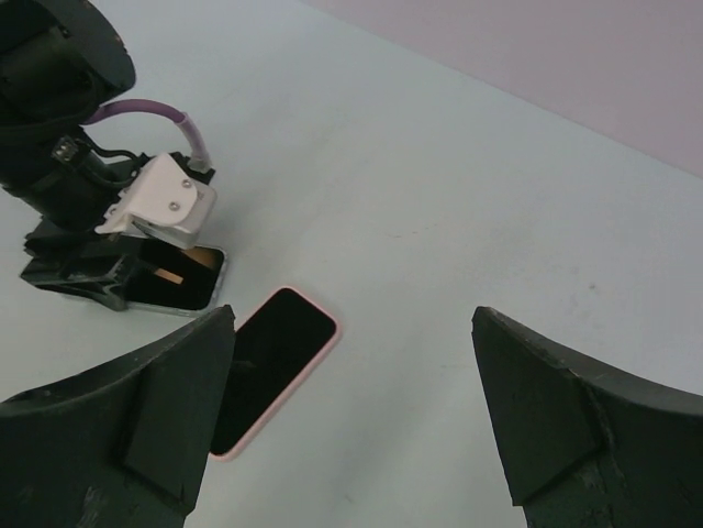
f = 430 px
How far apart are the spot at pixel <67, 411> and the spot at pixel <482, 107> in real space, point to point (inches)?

approx 23.3 in

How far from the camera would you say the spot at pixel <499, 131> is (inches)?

Estimated at 21.4 in.

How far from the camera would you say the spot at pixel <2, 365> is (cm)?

Around 36.4 cm.

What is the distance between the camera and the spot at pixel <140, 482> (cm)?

The depth is 8.4 cm.

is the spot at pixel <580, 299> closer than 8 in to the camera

No

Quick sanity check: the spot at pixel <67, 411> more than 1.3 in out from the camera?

Yes

